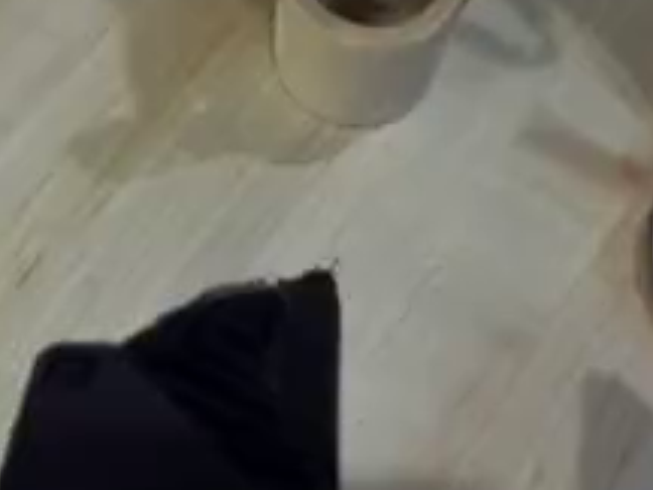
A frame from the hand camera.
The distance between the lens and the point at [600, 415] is 14.1 inches.
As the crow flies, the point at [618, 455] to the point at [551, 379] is 1.2 inches.
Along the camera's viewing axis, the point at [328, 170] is 14.8 inches out.
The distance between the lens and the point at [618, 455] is 13.9 inches.
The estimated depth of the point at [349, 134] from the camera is 15.0 inches.
